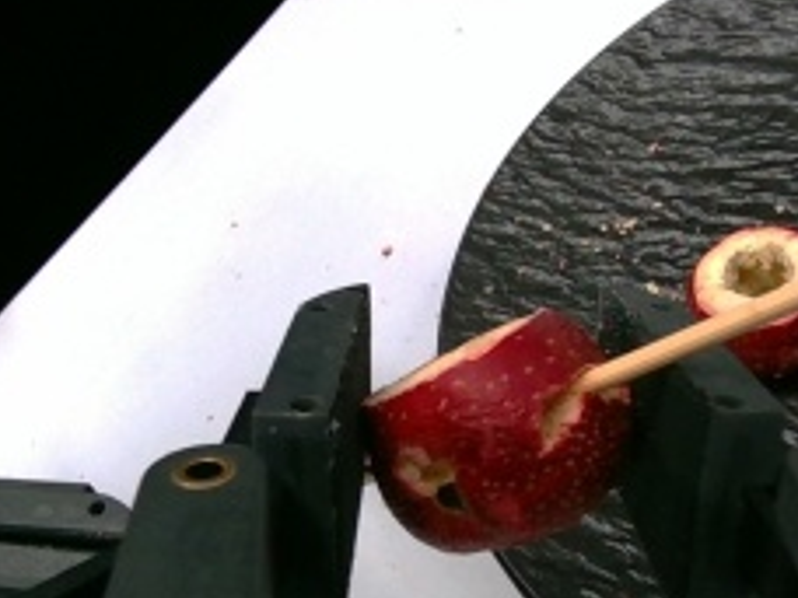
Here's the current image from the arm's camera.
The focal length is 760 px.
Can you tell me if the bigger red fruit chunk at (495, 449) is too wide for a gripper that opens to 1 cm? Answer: Yes.
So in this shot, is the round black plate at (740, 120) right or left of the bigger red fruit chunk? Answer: Right.
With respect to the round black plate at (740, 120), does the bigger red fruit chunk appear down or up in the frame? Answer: Down.
